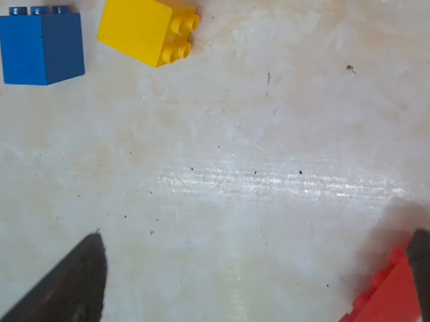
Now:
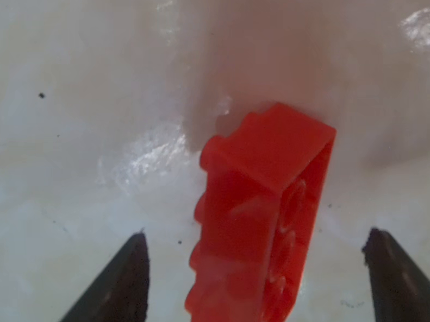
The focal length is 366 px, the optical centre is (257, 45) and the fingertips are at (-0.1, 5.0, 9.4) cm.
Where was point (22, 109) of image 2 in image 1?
[285, 173]
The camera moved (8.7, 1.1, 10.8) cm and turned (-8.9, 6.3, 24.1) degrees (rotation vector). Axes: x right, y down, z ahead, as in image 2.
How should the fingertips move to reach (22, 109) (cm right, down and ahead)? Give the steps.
Match in image 1: (285, 173)
Lens distortion: small
Without the rotation = (285, 173) rotated by (8.9, -6.3, -24.1) degrees = (282, 100)
Shift in x = 282 − 22 = 260 px
Pixels from centre = 282 − 257 = 25 px
Depth = (focal length × move right − pixels from centre × move ahead) ÷ shift = (366 × 8.7 − 25 × 10.8) ÷ 260 = (3184.2 − 270) ÷ 260 = 2914.2 ÷ 260 = 11.2 cm
Right of the camera = (x − centre x) × depth ÷ focal length = (22 − 257) × 11.2 ÷ 366 = -7.2 cm
Down from the camera = (y − centre y) × depth ÷ focal length = (109 − 45) × 11.2 ÷ 366 = 2.0 cm
From the fingertips = (right, down, depth) − fingertips = (-7.2, 2.0, 11.2) − (-0.1, 5.0, 9.4) = (-7.1, -3.0, 1.8) cm
Between the fingers? no
